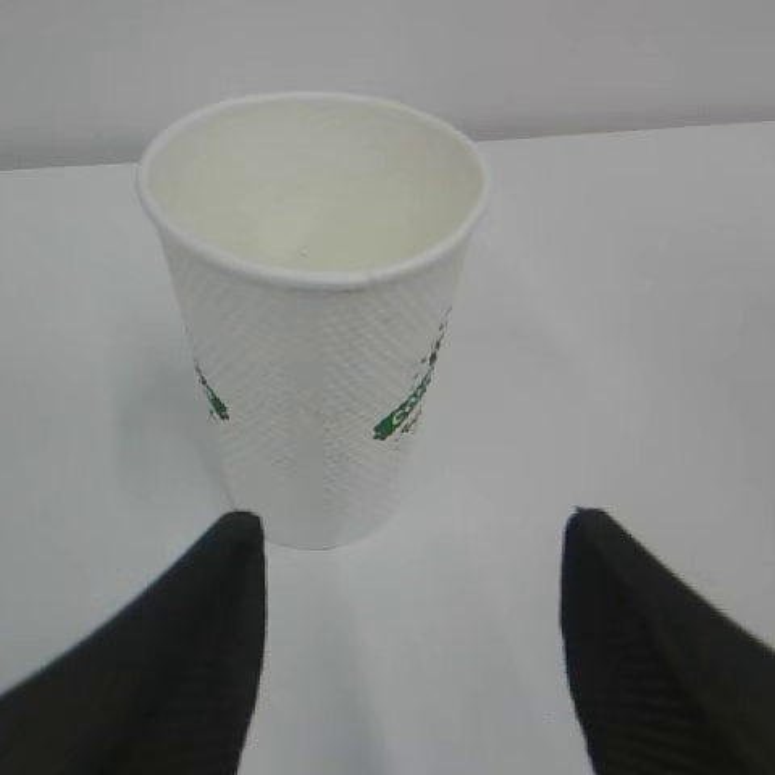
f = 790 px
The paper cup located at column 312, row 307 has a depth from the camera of 0.164 m.
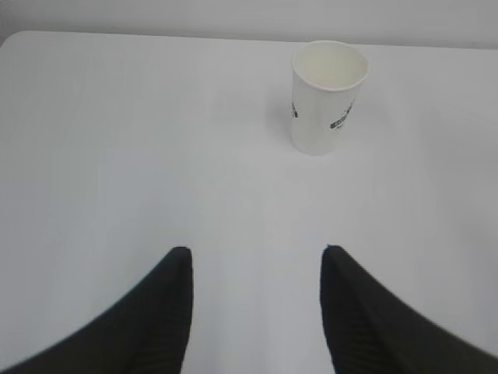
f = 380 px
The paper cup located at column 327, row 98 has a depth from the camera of 0.397 m.
